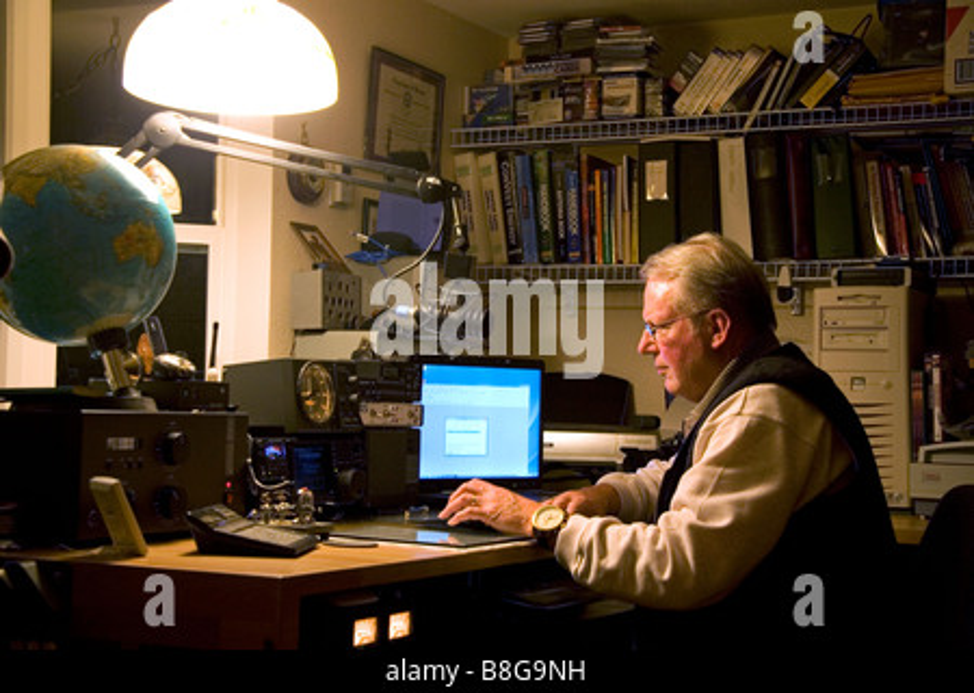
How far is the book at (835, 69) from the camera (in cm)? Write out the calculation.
Endpoints: (861, 40), (805, 108)
True span ≈ 25.8 cm
Span in pixels = sqrt((861 - 805)^2 + (108 - 40)^2) = 88 px
Focal length ≈ 1260 px
Distance = focal length * true span / span in pixels = 1260 * 25.8 / 88 = 369.4 cm
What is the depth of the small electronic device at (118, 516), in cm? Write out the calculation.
Endpoints: (102, 475), (133, 556)
True span ≈ 12.2 cm
Span in pixels = sqrt((133 - 102)^2 + (556 - 475)^2) = 87 px
Distance = focal length * true span / span in pixels = 1260 * 12.2 / 87 = 176.7 cm
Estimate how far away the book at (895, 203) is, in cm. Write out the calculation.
Endpoints: (890, 161), (900, 256)
True span ≈ 27.8 cm
Span in pixels = sqrt((900 - 890)^2 + (256 - 161)^2) = 96 px
Distance = focal length * true span / span in pixels = 1260 * 27.8 / 96 = 364.9 cm
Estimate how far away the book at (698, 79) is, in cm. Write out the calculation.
Endpoints: (719, 50), (679, 116)
True span ≈ 23.8 cm
Span in pixels = sqrt((719 - 679)^2 + (116 - 50)^2) = 77 px
Distance = focal length * true span / span in pixels = 1260 * 23.8 / 77 = 389.5 cm
